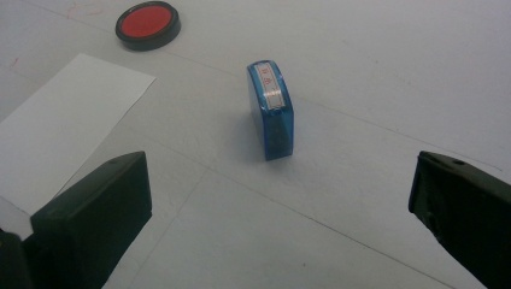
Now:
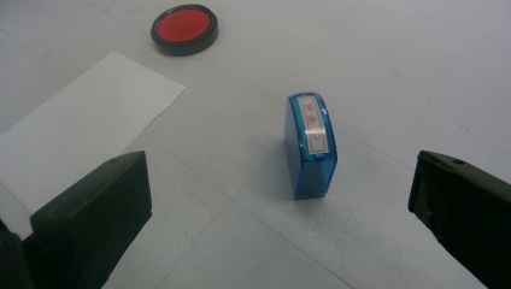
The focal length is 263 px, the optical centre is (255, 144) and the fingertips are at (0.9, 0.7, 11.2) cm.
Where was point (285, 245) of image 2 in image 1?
[261, 199]
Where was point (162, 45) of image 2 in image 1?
[127, 41]
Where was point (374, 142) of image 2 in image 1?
[331, 103]
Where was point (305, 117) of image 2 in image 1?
[262, 80]
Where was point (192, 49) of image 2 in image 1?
[157, 43]
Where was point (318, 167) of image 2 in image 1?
[278, 121]
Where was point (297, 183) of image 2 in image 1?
[264, 142]
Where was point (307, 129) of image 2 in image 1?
[265, 91]
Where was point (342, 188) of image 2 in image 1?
[307, 145]
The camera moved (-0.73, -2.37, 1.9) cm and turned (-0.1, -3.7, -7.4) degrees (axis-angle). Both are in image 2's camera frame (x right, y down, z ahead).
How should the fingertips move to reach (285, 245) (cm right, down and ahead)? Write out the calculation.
Same point in image 1: (261, 199)
Lens distortion: small
Without the rotation = (261, 199) rotated by (0.1, 3.7, 7.4) degrees = (271, 200)
Disparity in y = 200 - 245 = -45 px
Pixels from centre = 200 - 144 = 56 px
Depth = (focal length · move down - pixels from centre · move ahead) / disparity = (263 · (-2.37) - 56 · 1.9) / (-45) = (-623.31 - 106.4) / (-45) = -729.71 / (-45) = 16.2 cm
Right of the camera = (x - centre x) · depth / focal length = (285 - 255) · 16.2 / 263 = 1.8 cm
Down from the camera = (y - centre y) · depth / focal length = (245 - 144) · 16.2 / 263 = 6.2 cm
Offset = (right, down, depth) - fingertips = (1.8, 6.2, 16.2) - (0.9, 0.7, 11.2) = (0.9, 5.5, 5.0) cm
If I closed now, would that point be between the fingertips? no
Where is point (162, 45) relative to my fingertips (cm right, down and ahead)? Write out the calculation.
Same point in image 1: (127, 41)
Lens distortion: small
Without the rotation = (127, 41) rotated by (0.1, 3.7, 7.4) degrees = (161, 29)
Disparity in y = 29 - 45 = -16 px
Pixels from centre = 29 - 144 = -115 px
Depth = (focal length · move down - pixels from centre · move ahead) / disparity = (263 · (-2.37) - (-115) · 1.9) / (-16) = (-623.31 - (-218.5)) / (-16) = -404.81 / (-16) = 25.3 cm
Right of the camera = (x - centre x) · depth / focal length = (162 - 255) · 25.3 / 263 = -8.9 cm
Down from the camera = (y - centre y) · depth / focal length = (45 - 144) · 25.3 / 263 = -9.5 cm
Offset = (right, down, depth) - fingertips = (-8.9, -9.5, 25.3) - (0.9, 0.7, 11.2) = (-9.8, -10.2, 14.1) cm
If I closed now, would that point be between the fingertips? no
